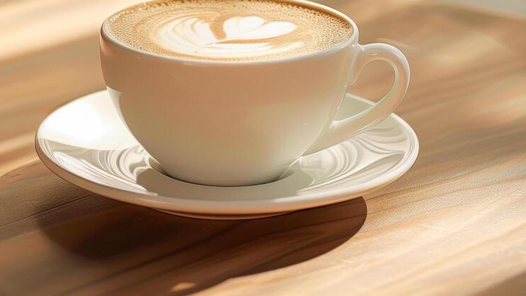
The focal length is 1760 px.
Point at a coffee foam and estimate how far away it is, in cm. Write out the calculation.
Pixel: (228, 28)
Opposite edges: (105, 23), (349, 30)
Apparent size = sqrt((349 - 105)^2 + (30 - 23)^2) = 244 px
Physical size: about 9.7 cm
Distance from the camera = focal length * physical size / apparent size = 1760 * 9.7 / 244 = 70.0 cm
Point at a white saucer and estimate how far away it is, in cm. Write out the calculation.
Pixel: (140, 183)
Opposite edges: (40, 154), (402, 172)
Apparent size = sqrt((402 - 40)^2 + (172 - 154)^2) = 362 px
Physical size: about 14.3 cm
Distance from the camera = focal length * physical size / apparent size = 1760 * 14.3 / 362 = 69.5 cm
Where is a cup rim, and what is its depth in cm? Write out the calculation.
Pixel: (238, 62)
Opposite edges: (100, 33), (359, 30)
Apparent size = sqrt((359 - 100)^2 + (33 - 30)^2) = 259 px
Physical size: about 10.2 cm
Distance from the camera = focal length * physical size / apparent size = 1760 * 10.2 / 259 = 69.3 cm
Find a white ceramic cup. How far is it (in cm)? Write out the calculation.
Pixel: (243, 104)
Opposite edges: (123, 114), (407, 89)
Apparent size = sqrt((407 - 123)^2 + (114 - 89)^2) = 285 px
Physical size: about 10.8 cm
Distance from the camera = focal length * physical size / apparent size = 1760 * 10.8 / 285 = 66.7 cm
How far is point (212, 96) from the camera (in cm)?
65.9
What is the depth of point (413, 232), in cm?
65.6
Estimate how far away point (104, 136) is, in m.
0.736
